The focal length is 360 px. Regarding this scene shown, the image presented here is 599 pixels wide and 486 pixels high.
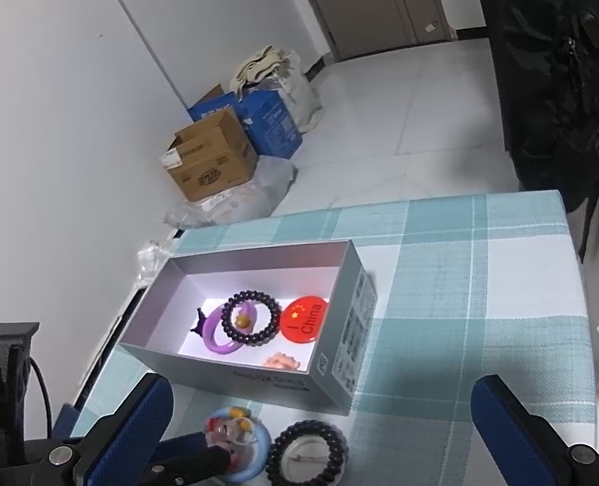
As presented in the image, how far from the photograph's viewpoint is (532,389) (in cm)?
16.0

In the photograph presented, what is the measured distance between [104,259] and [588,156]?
1208 millimetres

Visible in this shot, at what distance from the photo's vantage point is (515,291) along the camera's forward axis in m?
0.211

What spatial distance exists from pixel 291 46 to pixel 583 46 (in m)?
2.110

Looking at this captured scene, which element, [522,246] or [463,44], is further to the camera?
[463,44]

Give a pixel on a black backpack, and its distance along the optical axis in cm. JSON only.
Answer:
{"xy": [553, 32], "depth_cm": 24.0}

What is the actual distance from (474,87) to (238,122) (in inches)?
40.07

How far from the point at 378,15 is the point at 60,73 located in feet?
6.422

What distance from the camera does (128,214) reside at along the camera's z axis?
3.657 feet

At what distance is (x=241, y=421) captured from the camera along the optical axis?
0.733ft

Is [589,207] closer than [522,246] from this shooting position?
No

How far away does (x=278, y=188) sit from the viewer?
1231mm

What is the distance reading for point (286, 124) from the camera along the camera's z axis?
1434mm

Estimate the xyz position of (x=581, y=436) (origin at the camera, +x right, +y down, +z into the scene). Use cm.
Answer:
(14.9, 10.0, 12.5)

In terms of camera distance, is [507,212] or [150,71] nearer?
[507,212]

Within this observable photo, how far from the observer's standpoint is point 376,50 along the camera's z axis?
2.198 m

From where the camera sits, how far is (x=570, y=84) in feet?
0.878

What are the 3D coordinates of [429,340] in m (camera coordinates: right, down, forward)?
(0.085, 0.063, 0.218)
